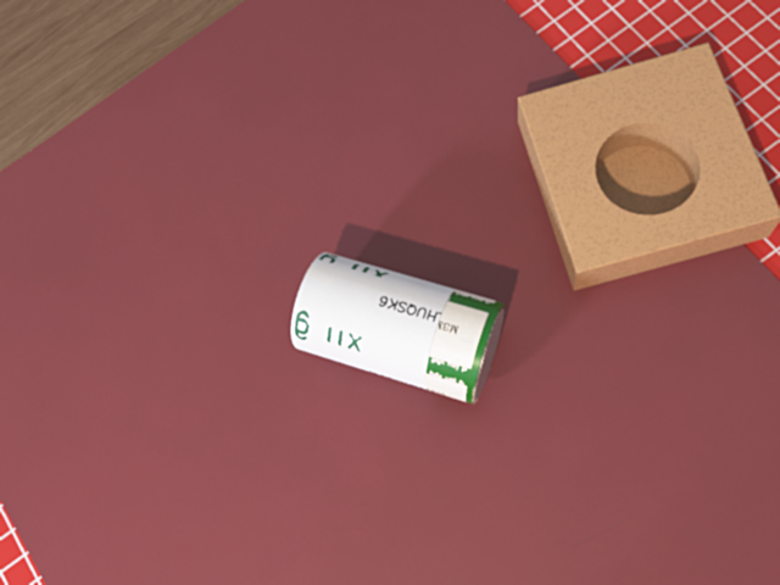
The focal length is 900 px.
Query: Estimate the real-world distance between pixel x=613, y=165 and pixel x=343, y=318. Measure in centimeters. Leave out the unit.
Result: 11
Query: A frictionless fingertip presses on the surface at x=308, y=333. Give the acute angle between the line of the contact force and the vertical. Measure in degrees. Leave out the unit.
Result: 52
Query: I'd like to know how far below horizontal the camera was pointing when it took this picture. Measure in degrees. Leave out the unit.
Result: 70
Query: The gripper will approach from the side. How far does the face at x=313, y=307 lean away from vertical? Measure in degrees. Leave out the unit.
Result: 70
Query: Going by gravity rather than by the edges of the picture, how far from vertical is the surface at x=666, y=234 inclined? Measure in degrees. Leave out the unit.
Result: 90
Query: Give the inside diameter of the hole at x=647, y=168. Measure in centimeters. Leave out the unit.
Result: 3
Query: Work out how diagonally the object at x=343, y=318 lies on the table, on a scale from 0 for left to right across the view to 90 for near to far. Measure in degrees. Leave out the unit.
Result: 19
